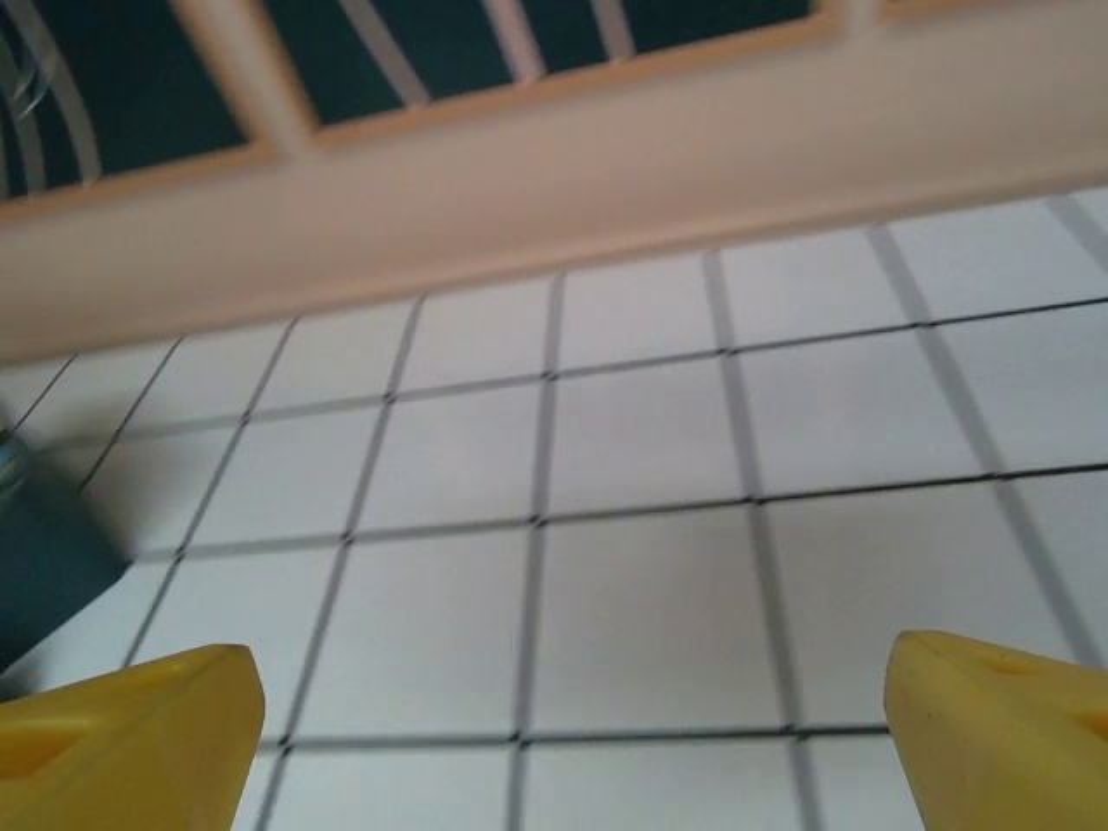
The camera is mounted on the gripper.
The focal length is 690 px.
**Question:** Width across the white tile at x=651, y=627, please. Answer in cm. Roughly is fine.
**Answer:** 9

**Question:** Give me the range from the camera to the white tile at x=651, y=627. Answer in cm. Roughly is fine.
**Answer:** 28

